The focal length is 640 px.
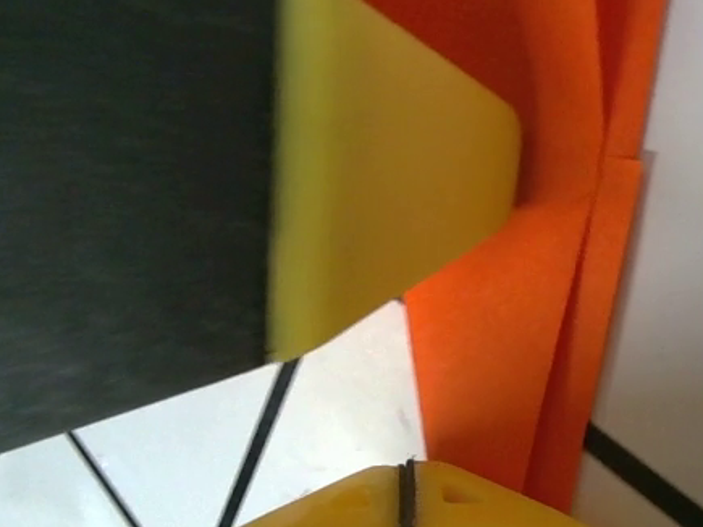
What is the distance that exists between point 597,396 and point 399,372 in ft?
0.107

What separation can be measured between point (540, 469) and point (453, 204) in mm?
42

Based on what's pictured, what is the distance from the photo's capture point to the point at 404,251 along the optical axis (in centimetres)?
6.4

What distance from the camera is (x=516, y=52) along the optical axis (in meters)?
0.084

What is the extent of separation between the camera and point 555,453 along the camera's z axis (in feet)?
0.277

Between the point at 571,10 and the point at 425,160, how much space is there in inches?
1.33

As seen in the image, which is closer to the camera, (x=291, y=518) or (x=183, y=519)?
(x=291, y=518)

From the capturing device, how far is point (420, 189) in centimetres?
6.3

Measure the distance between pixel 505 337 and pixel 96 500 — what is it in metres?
0.139

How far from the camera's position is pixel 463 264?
0.091 m

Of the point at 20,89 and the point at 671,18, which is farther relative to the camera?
the point at 671,18

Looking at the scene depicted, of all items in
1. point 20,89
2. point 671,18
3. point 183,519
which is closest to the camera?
point 20,89

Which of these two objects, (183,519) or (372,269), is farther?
(183,519)

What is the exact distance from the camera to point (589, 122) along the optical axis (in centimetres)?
7.8

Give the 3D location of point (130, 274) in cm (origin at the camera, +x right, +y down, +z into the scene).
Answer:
(-1.8, 0.1, 5.5)

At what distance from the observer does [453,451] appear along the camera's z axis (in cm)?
9.4

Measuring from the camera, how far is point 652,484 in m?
0.079

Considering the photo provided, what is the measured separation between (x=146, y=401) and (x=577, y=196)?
0.183ft

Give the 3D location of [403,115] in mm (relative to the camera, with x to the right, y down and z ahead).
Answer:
(5, -14, 59)

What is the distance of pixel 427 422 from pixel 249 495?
54 mm

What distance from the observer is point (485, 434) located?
9.0 cm

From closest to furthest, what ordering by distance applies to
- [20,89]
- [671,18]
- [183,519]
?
1. [20,89]
2. [671,18]
3. [183,519]

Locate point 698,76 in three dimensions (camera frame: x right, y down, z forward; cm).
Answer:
(4.0, -2.2, 7.1)
